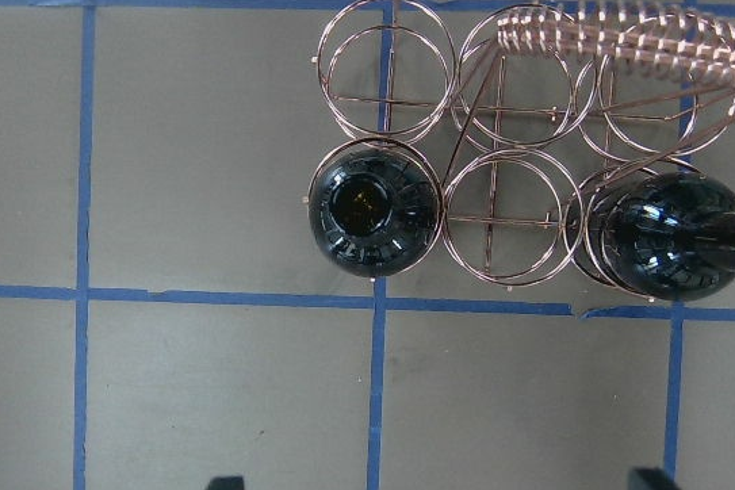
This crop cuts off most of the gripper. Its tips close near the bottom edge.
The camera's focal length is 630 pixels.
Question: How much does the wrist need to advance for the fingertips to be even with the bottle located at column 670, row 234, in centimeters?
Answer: The forward offset of the bottle located at column 670, row 234 from the gripper's fingertips along the gripper's axis is 16.5 centimeters.

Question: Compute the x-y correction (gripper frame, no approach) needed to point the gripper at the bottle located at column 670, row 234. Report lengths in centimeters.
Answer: To center the bottle located at column 670, row 234 on the tool axis, the gripper moves 13.3 centimeters right and 5.3 centimeters up.

